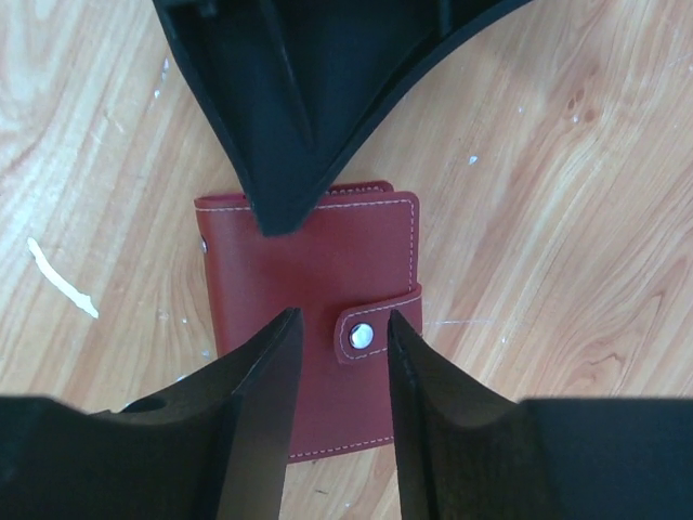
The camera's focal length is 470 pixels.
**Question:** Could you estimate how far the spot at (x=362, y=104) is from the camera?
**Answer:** ~12.4 cm

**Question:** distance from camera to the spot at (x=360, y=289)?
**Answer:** ~17.1 cm

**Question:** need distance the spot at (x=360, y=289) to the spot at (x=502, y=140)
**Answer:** ~8.8 cm

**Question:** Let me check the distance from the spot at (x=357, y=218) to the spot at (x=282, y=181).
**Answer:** ~3.5 cm

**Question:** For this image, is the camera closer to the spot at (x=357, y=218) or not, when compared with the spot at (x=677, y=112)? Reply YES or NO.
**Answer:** YES

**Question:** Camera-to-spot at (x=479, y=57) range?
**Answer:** ~17.9 cm

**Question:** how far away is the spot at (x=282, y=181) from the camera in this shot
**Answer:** ~13.8 cm

